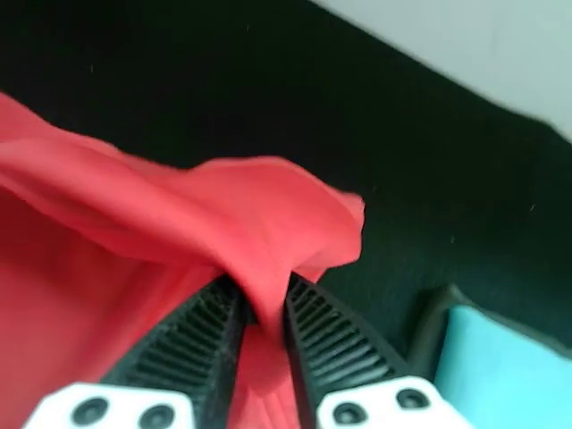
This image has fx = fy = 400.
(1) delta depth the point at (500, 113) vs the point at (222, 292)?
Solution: That's about 6.4 inches.
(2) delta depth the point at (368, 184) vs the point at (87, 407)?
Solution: That's about 6.7 inches.
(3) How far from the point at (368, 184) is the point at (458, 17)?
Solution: I'd say 4.7 inches.
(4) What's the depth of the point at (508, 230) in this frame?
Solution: Depth: 10.0 inches.
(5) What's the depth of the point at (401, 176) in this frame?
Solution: Looks like 9.9 inches.
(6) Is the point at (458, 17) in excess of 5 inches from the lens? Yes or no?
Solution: yes
